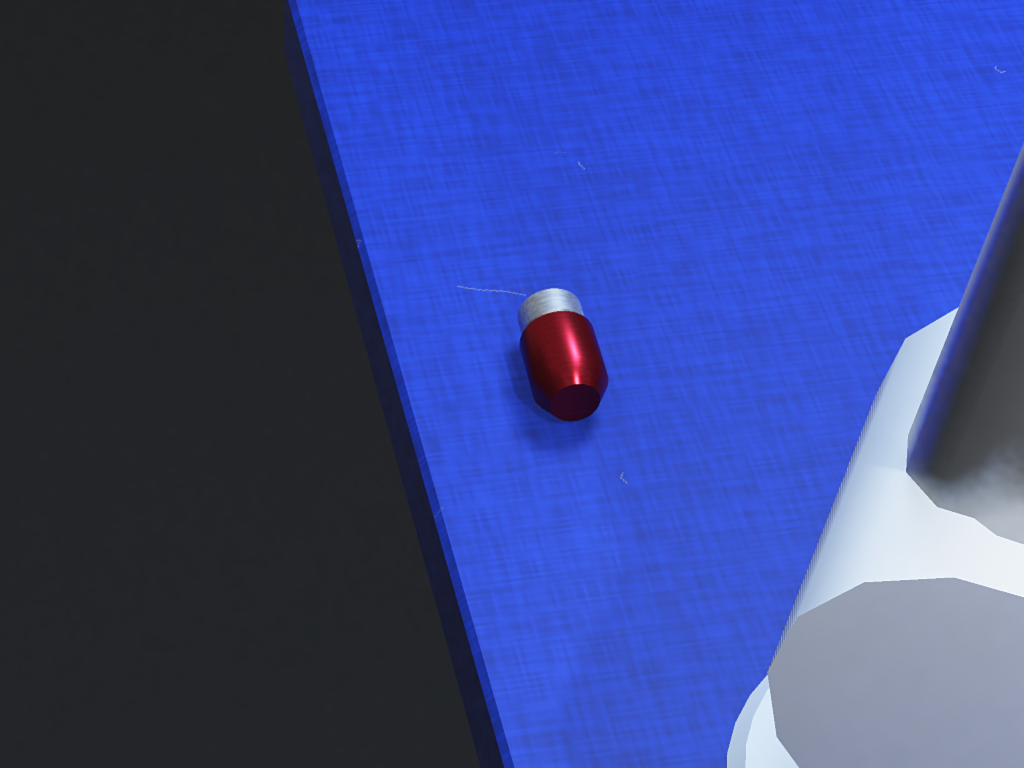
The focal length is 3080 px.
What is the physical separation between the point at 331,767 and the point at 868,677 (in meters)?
1.207

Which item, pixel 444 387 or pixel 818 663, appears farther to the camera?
pixel 444 387

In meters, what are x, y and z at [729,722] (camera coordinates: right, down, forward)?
(0.054, 0.084, 0.767)

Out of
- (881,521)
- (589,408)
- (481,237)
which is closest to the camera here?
(881,521)

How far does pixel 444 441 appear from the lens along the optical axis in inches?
32.94

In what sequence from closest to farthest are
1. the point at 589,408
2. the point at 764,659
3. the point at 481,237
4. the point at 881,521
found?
the point at 881,521 < the point at 764,659 < the point at 589,408 < the point at 481,237

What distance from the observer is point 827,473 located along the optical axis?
0.834 metres

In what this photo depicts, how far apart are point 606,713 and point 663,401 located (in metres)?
0.117

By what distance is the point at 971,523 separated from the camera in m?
0.619

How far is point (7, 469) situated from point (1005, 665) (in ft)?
4.700

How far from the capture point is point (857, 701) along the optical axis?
639mm

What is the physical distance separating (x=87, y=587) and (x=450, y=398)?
43.24 inches

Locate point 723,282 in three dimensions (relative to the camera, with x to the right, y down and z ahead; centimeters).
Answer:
(6.1, -2.9, 89.1)

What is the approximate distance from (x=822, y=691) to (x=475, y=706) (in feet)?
0.539

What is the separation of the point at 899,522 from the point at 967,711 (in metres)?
0.041

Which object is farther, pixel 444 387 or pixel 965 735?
pixel 444 387

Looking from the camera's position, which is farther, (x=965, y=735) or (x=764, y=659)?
(x=764, y=659)

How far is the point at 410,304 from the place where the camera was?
87.8 centimetres

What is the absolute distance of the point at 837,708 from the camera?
2.107 ft

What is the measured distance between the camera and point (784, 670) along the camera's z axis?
0.640m

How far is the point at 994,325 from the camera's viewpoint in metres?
0.598

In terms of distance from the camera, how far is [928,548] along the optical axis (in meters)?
0.617

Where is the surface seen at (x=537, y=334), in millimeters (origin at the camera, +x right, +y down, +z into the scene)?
(7, -14, 843)
